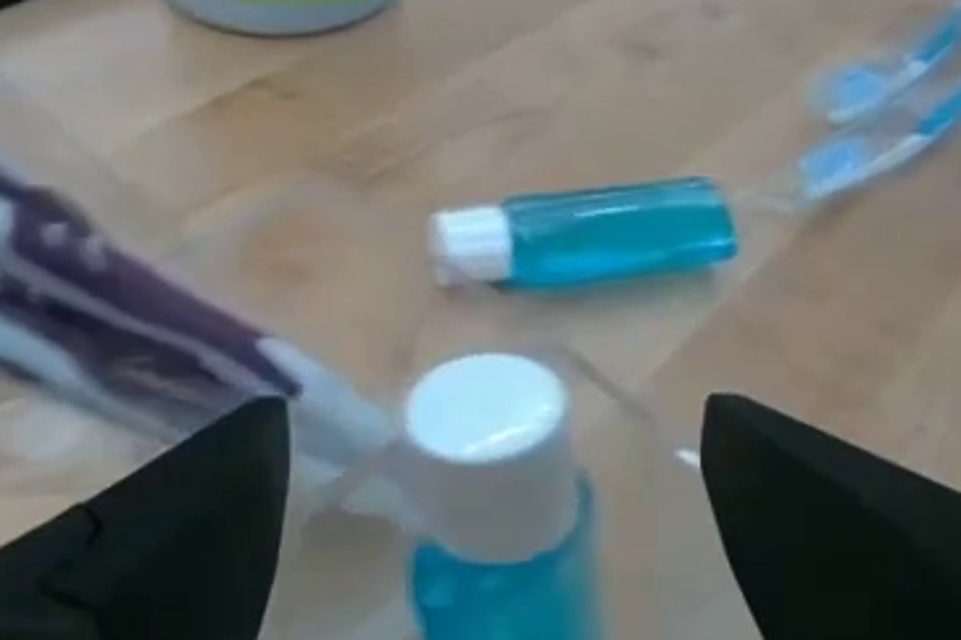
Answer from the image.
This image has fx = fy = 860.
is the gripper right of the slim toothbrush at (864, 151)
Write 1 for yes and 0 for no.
0
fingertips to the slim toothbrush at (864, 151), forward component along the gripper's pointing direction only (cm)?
21.3 cm
